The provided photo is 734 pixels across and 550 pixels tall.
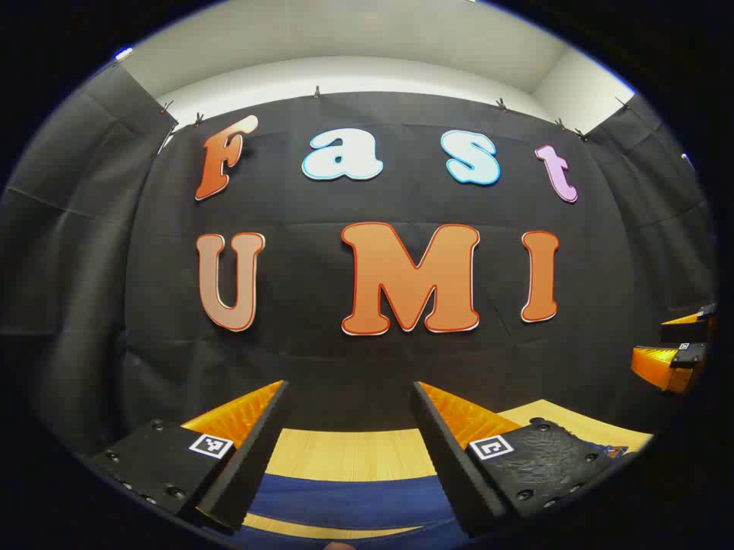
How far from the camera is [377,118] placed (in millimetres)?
672

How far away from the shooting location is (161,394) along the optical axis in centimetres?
53.7

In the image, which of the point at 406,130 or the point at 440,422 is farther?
the point at 406,130

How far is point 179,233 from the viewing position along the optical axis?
63.9cm

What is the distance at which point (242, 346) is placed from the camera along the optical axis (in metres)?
0.62

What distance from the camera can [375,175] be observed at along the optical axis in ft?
2.15

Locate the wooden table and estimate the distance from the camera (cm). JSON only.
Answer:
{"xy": [352, 451], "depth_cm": 53.9}

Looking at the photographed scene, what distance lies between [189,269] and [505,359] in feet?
3.50

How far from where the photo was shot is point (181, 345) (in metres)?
0.61

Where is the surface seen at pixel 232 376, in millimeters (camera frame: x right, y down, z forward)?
(-422, 369, 630)

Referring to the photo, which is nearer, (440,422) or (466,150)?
(440,422)

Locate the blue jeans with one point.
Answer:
(344,499)

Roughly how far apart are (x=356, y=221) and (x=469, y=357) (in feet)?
1.79

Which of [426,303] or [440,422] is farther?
[426,303]

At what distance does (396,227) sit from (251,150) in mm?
563

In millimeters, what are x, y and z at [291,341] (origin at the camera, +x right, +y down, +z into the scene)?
(-203, 205, 620)

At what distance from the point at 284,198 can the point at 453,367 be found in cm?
73.4

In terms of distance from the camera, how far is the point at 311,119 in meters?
0.66

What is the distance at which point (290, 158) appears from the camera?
65.0cm
